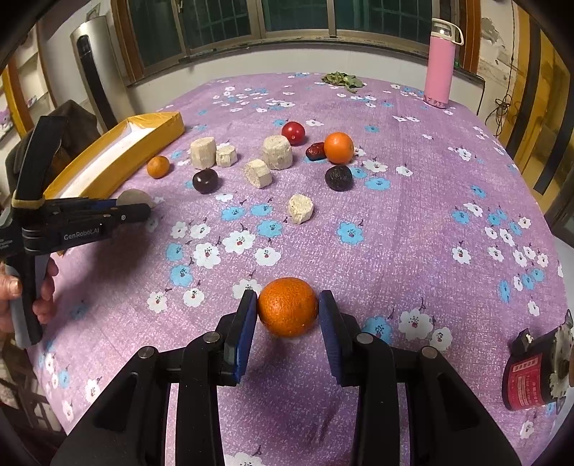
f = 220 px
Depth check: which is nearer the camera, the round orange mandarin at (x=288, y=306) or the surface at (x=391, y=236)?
the round orange mandarin at (x=288, y=306)
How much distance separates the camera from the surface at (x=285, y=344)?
0.123 metres
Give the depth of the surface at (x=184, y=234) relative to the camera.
0.186 metres
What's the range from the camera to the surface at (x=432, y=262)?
0.144 metres
